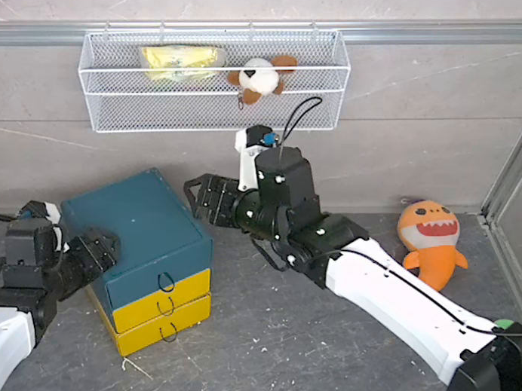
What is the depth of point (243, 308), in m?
1.069
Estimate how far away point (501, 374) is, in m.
0.566
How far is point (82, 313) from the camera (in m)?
1.066
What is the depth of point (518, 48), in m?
0.979
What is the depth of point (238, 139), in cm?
78.0
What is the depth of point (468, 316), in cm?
54.7
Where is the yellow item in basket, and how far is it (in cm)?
(161, 63), 85.5 cm
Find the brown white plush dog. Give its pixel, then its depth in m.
(257, 78), 0.873 m
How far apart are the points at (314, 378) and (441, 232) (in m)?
0.398
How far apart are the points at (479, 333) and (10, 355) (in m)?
0.474
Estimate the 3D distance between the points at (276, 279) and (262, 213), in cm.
41.5
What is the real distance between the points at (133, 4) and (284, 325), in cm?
62.7
